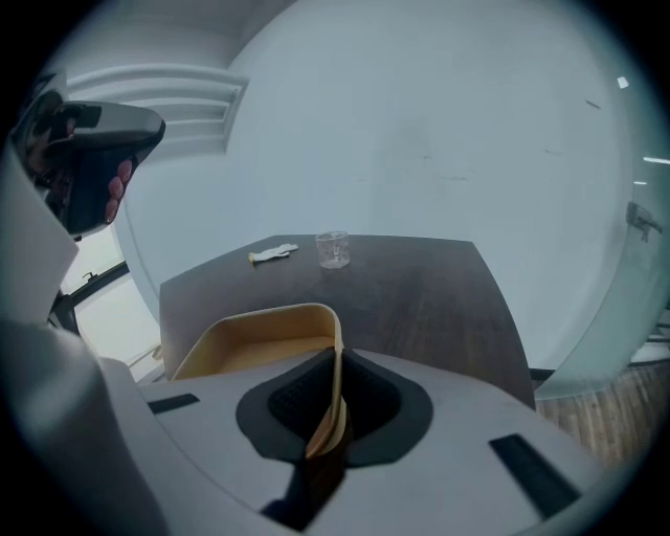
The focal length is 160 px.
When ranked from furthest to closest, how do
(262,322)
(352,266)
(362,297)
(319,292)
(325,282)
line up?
(352,266) → (325,282) → (319,292) → (362,297) → (262,322)

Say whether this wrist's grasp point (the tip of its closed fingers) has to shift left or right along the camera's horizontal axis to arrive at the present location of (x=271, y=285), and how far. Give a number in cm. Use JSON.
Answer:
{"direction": "left", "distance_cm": 16.6}

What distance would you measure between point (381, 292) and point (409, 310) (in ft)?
0.238

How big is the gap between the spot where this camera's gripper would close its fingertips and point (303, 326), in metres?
0.047

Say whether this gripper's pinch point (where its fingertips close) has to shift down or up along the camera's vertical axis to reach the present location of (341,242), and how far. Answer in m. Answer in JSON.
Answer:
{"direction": "up", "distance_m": 0.128}

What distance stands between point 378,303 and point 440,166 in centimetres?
59.7

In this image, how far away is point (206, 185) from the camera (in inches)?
44.31

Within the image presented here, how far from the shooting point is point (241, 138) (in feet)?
3.179

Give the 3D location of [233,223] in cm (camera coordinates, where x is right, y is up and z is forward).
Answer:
(-103.3, 46.6, 142.2)

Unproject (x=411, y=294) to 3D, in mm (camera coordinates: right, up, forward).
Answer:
(148, -49, 291)

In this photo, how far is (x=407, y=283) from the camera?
1.082 feet

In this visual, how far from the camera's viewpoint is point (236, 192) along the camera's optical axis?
1260 mm

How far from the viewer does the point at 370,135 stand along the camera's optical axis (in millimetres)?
564

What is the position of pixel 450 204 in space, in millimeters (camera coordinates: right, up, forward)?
(454, 257, 526)

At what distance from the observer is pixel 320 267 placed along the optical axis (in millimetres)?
473

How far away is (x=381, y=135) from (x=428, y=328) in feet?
2.407

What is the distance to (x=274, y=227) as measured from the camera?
3.723 feet

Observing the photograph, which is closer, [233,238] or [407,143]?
[407,143]

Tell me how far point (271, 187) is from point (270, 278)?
33.32 inches

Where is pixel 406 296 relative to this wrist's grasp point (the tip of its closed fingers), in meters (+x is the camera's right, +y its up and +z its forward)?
(0.142, 0.001, 0.181)

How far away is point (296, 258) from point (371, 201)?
0.424 m

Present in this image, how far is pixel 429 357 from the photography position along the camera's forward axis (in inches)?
6.56

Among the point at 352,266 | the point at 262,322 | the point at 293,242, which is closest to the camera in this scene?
the point at 262,322

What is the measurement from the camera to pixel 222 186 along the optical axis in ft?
4.089

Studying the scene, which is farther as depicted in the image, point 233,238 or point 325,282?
point 233,238

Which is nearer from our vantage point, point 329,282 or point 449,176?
point 329,282

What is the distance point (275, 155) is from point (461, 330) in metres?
1.212
